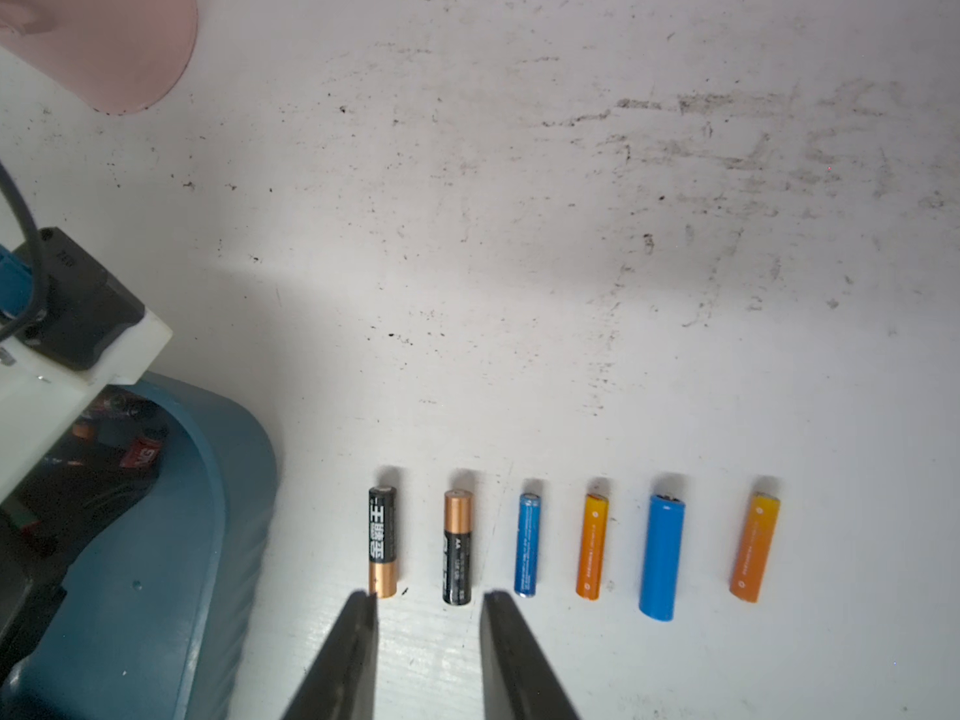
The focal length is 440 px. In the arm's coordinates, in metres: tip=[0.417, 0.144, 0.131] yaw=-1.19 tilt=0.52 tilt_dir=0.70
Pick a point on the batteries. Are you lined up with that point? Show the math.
Batteries: pixel (526, 544)
Where the gripper would land: (463, 485)
Error right in the image ≈ 0.031 m
Error up in the image ≈ -0.023 m
Image right, in the arm's axes = (cos(yaw), sin(yaw)) = (cos(-1.19), sin(-1.19)) = (0.372, -0.928)
Image up, in the arm's axes = (-sin(yaw), cos(yaw)) = (0.928, 0.372)
Move = error right * image right + error up * image up = 0.031 * (0.372, -0.928) + (-0.023) * (0.928, 0.372) = (-0.010, -0.037) m
New position = tip + move = (0.417, 0.144) + (-0.010, -0.037) = (0.407, 0.107) m
Length of the move = sqrt((-0.010)^2 + (-0.037)^2) = 0.038 m
Lined up (within 0.02 m)? 0.038 >= 0.02, so no
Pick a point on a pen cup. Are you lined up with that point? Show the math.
Pen cup: pixel (115, 44)
Where the gripper would land: (463, 485)
Error right in the image ≈ -0.169 m
Error up in the image ≈ 0.198 m
Image right, in the arm's axes = (cos(yaw), sin(yaw)) = (cos(-1.19), sin(-1.19)) = (0.372, -0.928)
Image up, in the arm's axes = (-sin(yaw), cos(yaw)) = (0.928, 0.372)
Move = error right * image right + error up * image up = -0.169 * (0.372, -0.928) + 0.198 * (0.928, 0.372) = (0.121, 0.230) m
New position = tip + move = (0.417, 0.144) + (0.121, 0.230) = (0.538, 0.374) m
Length of the move = sqrt(0.121^2 + 0.230^2) = 0.260 m
Lined up (within 0.02 m)? 0.260 >= 0.02, so no
